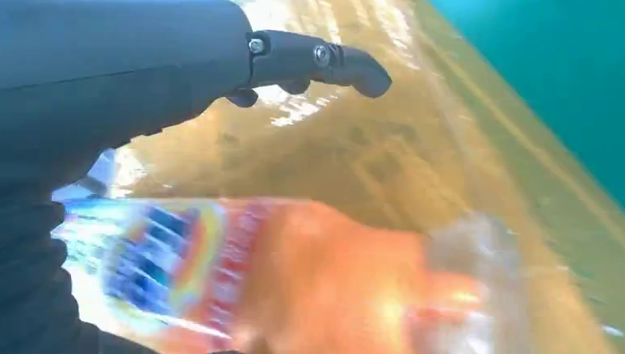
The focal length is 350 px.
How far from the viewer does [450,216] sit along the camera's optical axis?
172 millimetres

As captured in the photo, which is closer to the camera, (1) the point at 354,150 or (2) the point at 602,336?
(2) the point at 602,336

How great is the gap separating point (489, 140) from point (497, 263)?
0.068 metres

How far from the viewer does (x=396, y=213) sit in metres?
0.185

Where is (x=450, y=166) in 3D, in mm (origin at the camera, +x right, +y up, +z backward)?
(74, 5, -185)

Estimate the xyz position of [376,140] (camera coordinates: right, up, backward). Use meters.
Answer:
(0.040, 0.023, -0.216)

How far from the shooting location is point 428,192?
18.4 centimetres

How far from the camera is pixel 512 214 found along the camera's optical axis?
162 mm

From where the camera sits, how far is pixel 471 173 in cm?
17.9

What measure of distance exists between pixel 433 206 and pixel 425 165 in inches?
1.02

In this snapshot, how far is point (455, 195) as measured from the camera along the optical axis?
176mm

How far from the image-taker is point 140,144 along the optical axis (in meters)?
0.342

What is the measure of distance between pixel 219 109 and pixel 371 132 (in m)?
0.154

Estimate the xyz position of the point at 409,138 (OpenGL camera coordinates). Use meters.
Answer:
(0.058, 0.023, -0.206)

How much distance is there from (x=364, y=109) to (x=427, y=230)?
97 millimetres

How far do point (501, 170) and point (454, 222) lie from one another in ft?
0.120

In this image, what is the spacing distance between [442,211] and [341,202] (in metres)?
0.057

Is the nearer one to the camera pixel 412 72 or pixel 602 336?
pixel 602 336

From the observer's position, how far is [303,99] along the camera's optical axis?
26.6cm

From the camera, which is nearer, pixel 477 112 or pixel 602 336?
pixel 602 336

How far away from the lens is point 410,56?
0.792 ft
